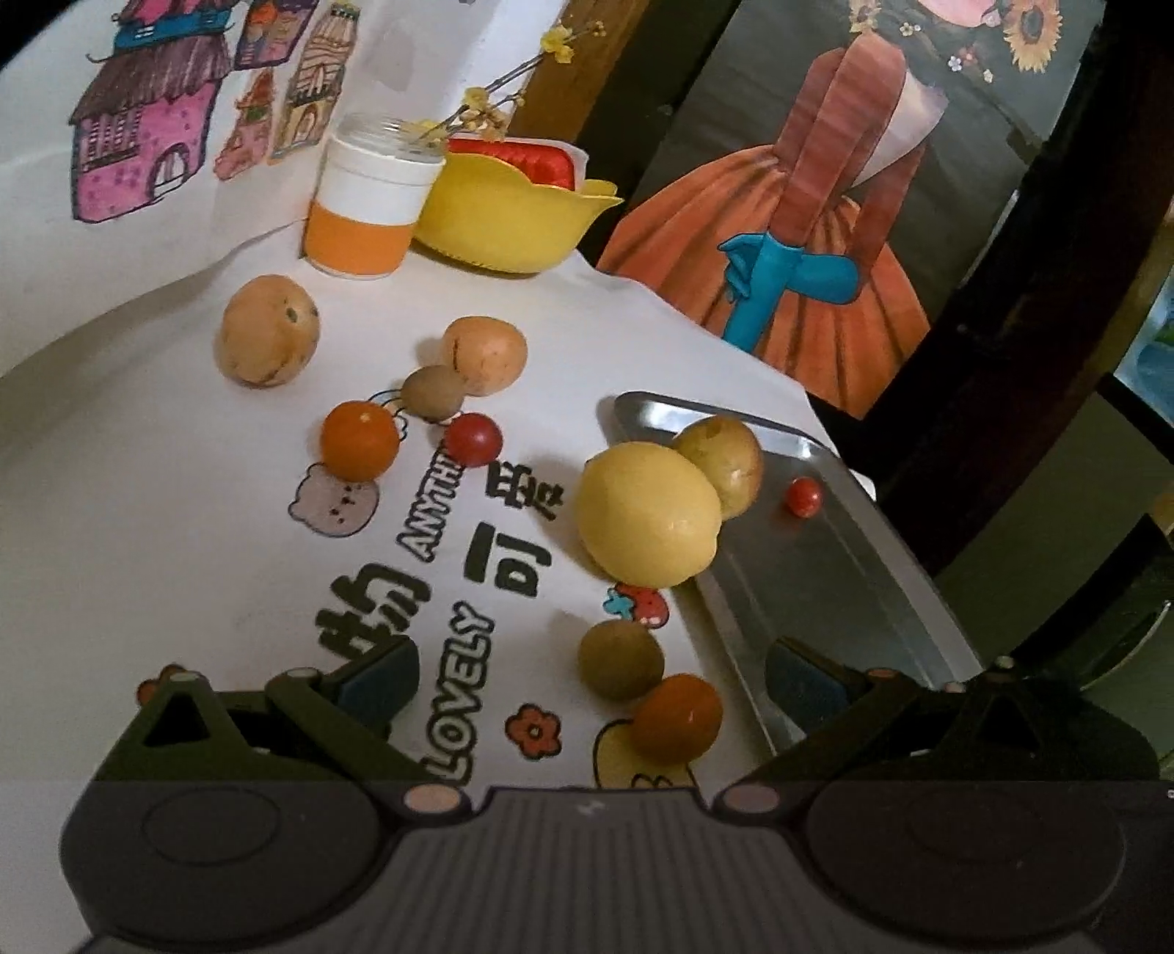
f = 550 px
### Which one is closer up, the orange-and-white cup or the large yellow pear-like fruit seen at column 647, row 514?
the large yellow pear-like fruit

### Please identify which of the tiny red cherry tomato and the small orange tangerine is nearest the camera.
the small orange tangerine

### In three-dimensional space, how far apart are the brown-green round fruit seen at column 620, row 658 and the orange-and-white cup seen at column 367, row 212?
about 31.2 centimeters

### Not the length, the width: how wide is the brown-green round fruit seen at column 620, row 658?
about 2.9 centimeters

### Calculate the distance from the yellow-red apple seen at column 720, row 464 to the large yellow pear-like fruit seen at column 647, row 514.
about 7.7 centimeters

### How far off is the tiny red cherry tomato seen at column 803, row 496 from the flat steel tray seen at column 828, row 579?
about 5.8 centimeters

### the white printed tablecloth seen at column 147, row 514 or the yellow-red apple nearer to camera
the white printed tablecloth

